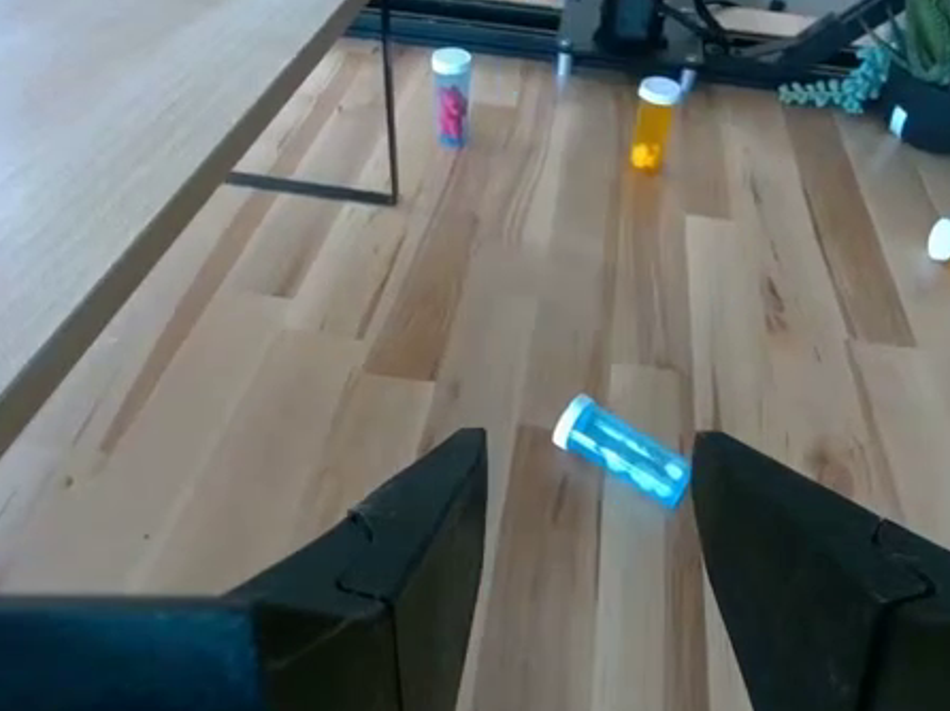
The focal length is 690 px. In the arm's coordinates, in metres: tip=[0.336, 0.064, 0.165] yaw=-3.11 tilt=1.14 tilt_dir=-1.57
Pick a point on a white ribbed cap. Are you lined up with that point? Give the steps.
White ribbed cap: at (452, 60)
Spot straight below the gripper: below the image
Error right in the image: about -0.065 m
Error up in the image: about 0.405 m
Image right, in the arm's axes = (cos(yaw), sin(yaw)) = (cos(-3.11), sin(-3.11)) = (-1.000, -0.032)
Image up, in the arm's axes = (-sin(yaw), cos(yaw)) = (0.032, -1.000)
Move = error right * image right + error up * image up = -0.065 * (-1.000, -0.032) + 0.405 * (0.032, -1.000) = (0.078, -0.403) m
New position = tip + move = (0.336, 0.064) + (0.078, -0.403) = (0.414, -0.339) m
Distance to move = sqrt(0.078^2 + (-0.403)^2) = 0.410 m
Lined up (within 0.02 m)? 0.410 >= 0.02, so no
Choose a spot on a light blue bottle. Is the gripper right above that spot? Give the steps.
Light blue bottle: at (593, 435)
Spot straight below the gripper: below the image
Error right in the image: about 0.024 m
Error up in the image: about 0.130 m
Image right, in the arm's axes = (cos(yaw), sin(yaw)) = (cos(-3.11), sin(-3.11)) = (-1.000, -0.032)
Image up, in the arm's axes = (-sin(yaw), cos(yaw)) = (0.032, -1.000)
Move = error right * image right + error up * image up = 0.024 * (-1.000, -0.032) + 0.130 * (0.032, -1.000) = (-0.020, -0.131) m
New position = tip + move = (0.336, 0.064) + (-0.020, -0.131) = (0.316, -0.067) m
Distance to move = sqrt((-0.020)^2 + (-0.131)^2) = 0.133 m
Lined up (within 0.02 m)? 0.133 >= 0.02, so no
